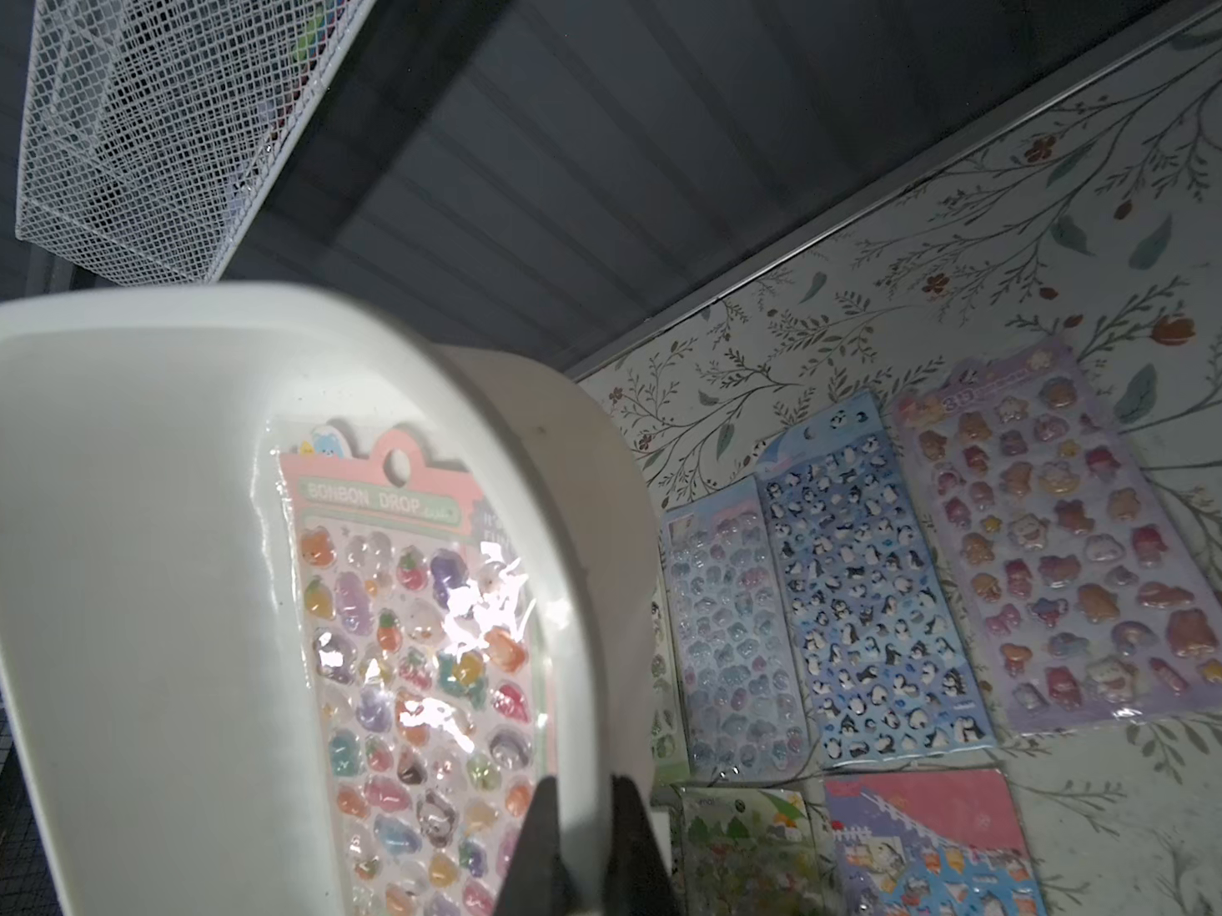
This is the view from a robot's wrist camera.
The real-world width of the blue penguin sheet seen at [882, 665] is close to 9.5 cm.
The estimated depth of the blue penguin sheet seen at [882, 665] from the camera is 34.5 cm.
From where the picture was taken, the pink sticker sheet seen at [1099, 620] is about 28.0 cm away.
